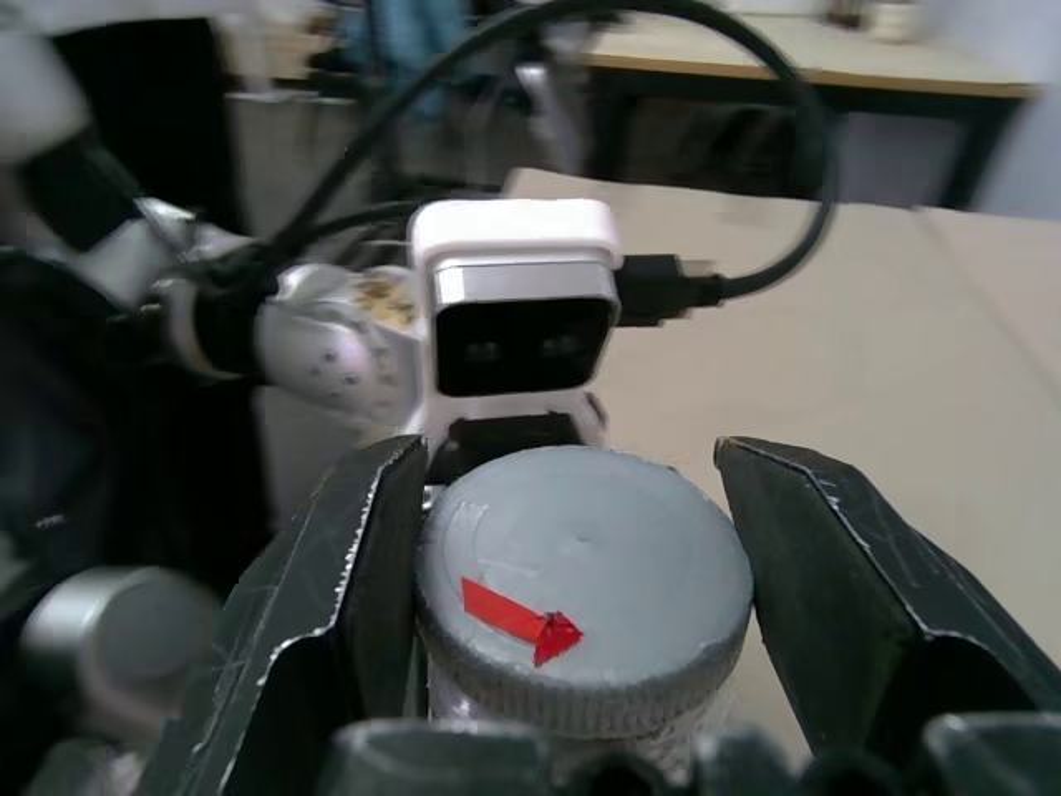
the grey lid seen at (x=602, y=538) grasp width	4.2cm
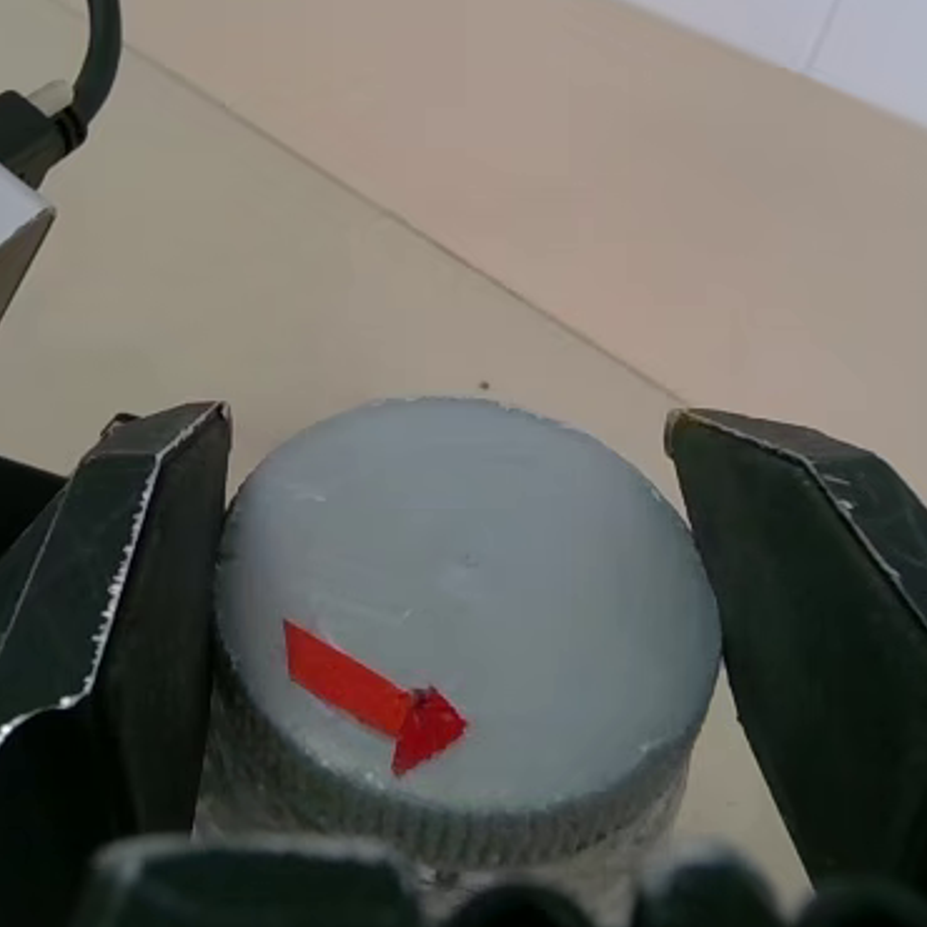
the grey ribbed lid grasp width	4.2cm
